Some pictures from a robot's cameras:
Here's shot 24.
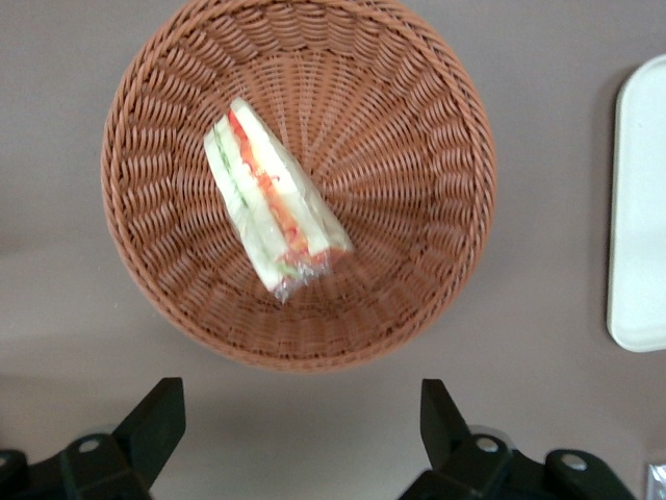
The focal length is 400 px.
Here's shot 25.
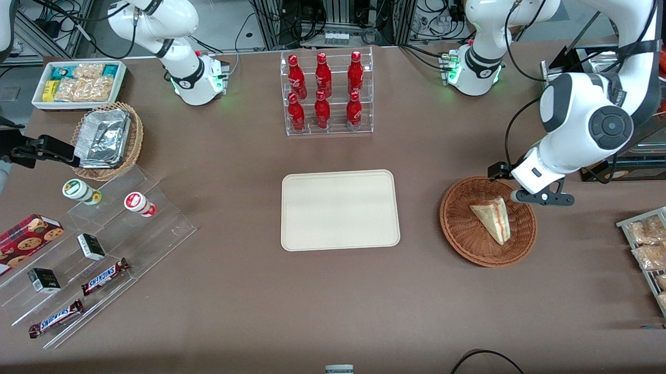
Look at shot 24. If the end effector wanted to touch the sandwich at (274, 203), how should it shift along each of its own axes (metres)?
Go 0.026 metres left, 0.069 metres up and 0.101 metres forward.
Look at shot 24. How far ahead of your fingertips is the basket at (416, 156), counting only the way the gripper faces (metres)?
Approximately 0.186 metres.
